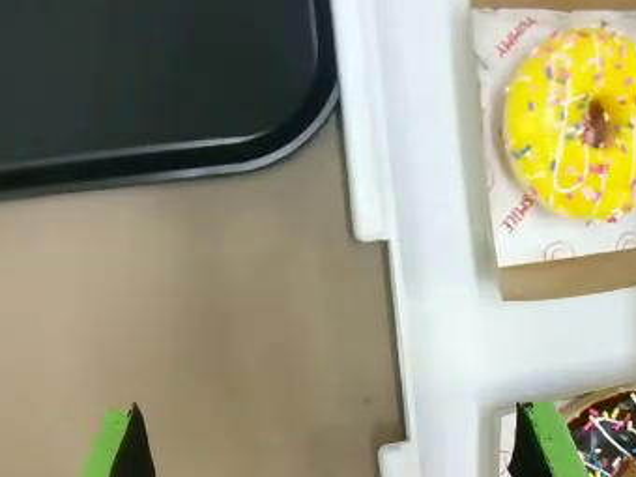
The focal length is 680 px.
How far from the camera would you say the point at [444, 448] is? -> 0.329 metres.
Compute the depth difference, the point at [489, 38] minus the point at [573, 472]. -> 0.191 metres.
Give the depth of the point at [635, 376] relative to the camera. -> 0.343 metres.
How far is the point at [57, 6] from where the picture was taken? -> 0.291 metres.
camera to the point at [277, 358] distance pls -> 0.320 metres.
